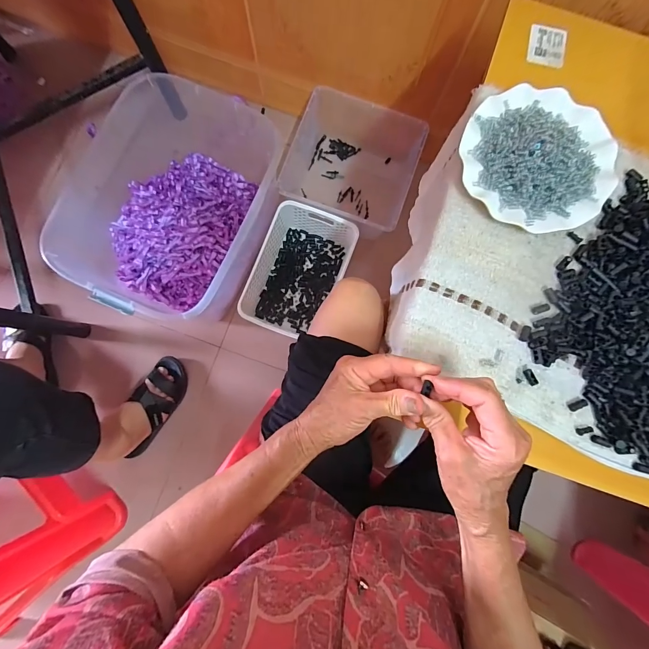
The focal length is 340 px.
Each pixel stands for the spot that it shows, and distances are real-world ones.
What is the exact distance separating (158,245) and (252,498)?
659 millimetres

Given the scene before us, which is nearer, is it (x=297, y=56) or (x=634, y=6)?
(x=634, y=6)

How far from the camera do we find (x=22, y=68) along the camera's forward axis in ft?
2.879

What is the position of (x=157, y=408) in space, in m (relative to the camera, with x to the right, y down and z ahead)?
(-0.394, 0.198, 0.793)

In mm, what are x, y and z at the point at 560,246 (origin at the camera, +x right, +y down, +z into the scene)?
(286, -95, 407)

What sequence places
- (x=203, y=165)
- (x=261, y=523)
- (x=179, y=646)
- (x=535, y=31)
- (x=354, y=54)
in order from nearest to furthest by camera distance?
(x=179, y=646)
(x=261, y=523)
(x=535, y=31)
(x=354, y=54)
(x=203, y=165)

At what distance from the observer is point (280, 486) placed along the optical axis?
33.2cm

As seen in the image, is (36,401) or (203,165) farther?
(203,165)

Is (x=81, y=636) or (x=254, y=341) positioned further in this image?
(x=254, y=341)

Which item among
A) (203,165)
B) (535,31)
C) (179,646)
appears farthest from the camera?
(203,165)

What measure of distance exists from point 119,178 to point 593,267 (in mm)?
1083

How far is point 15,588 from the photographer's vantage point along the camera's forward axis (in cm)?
59.1

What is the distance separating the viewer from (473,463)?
10.97 inches

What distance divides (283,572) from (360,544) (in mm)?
91

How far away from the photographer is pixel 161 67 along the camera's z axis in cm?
80.0

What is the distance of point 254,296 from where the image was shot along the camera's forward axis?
0.832 m

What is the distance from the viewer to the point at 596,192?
39.6 centimetres

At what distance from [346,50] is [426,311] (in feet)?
2.144

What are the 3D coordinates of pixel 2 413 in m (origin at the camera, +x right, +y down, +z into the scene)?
(-0.382, 0.106, 0.398)

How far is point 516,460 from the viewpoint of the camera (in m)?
0.263

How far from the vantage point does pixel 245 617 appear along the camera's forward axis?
0.230m

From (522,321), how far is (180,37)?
39.98 inches

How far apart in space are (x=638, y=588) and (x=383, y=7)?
1.257 m
